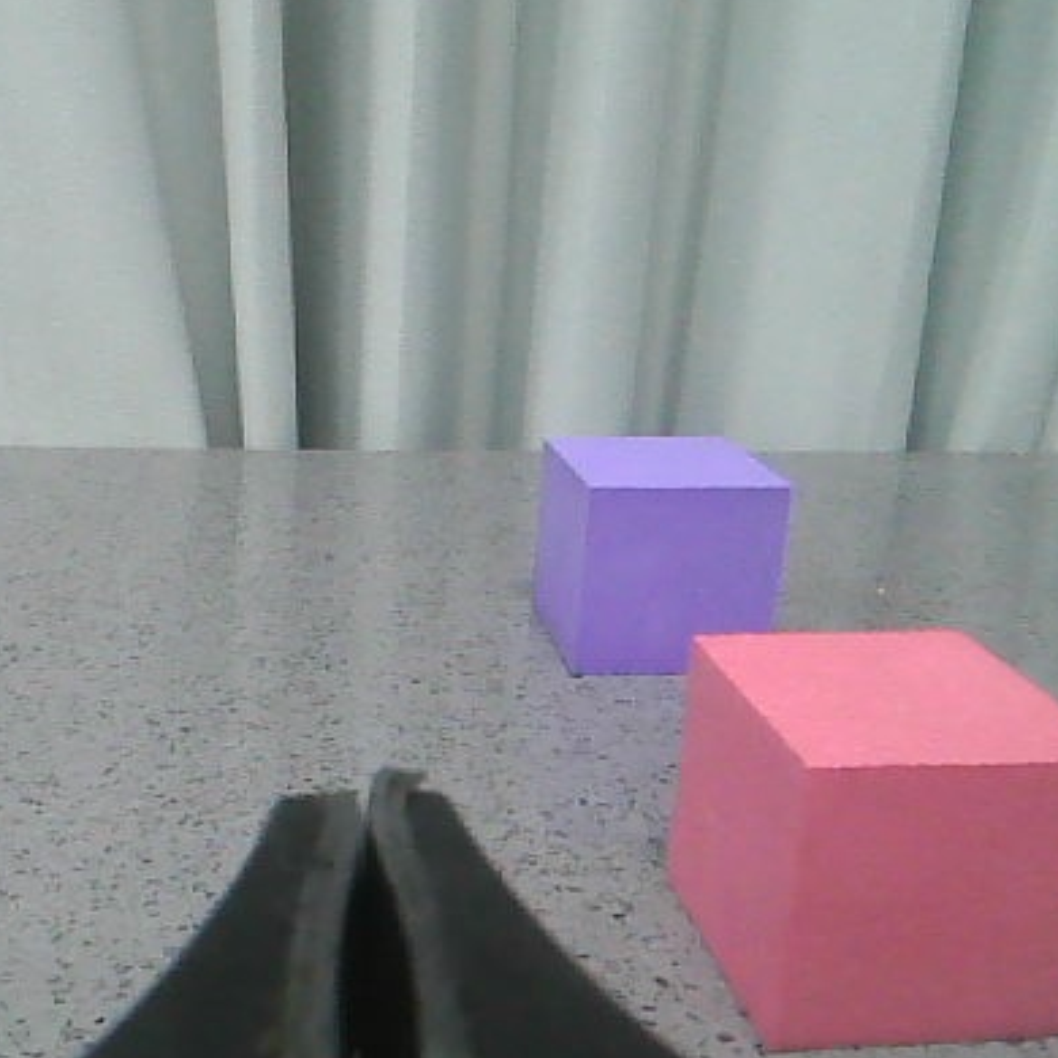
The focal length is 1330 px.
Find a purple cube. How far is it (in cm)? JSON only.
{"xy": [657, 549], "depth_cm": 39.1}
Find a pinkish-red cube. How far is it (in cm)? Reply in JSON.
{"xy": [899, 826], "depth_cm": 23.3}
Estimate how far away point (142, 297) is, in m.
0.628
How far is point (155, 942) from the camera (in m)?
0.273
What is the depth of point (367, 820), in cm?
11.6
